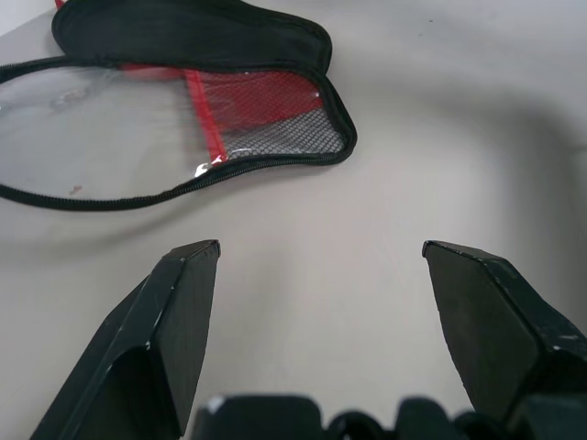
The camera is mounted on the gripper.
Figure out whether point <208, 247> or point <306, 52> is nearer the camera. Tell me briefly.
Of the two, point <306, 52> and point <208, 247>, the one nearest the camera is point <208, 247>.
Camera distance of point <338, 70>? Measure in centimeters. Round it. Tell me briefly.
The range from the camera to point <338, 70> is 32cm.
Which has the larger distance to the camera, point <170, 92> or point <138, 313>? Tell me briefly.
Comparing point <138, 313> and point <170, 92>, the more distant object is point <170, 92>.
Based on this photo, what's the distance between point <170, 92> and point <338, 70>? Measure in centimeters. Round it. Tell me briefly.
The actual distance between point <170, 92> and point <338, 70> is close to 15cm.
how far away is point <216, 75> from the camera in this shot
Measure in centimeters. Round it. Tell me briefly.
The estimated depth of point <216, 75> from the camera is 30cm.
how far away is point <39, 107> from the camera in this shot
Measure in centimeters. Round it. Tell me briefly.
The camera sees point <39, 107> at a depth of 26cm.
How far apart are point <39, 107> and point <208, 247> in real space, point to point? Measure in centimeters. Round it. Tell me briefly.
A straight line from point <39, 107> to point <208, 247> would be 25cm long.
